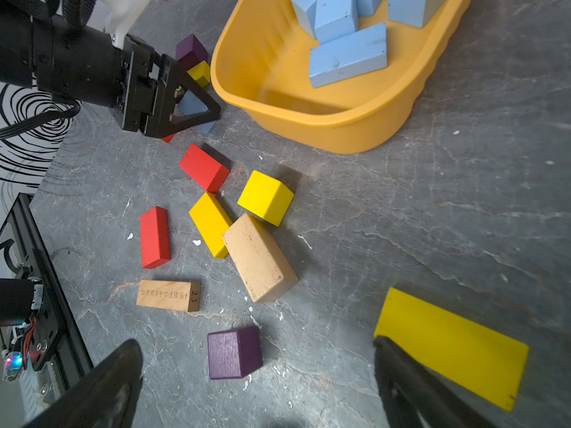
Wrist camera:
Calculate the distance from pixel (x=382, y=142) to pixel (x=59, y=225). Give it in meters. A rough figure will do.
~0.50 meters.

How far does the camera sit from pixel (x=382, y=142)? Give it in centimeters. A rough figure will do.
~18 centimeters.

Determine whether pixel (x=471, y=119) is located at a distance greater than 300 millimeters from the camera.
No.

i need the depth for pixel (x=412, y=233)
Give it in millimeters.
~170 millimeters.

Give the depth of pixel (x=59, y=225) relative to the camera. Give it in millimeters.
~372 millimeters.

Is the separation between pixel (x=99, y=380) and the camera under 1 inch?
No.

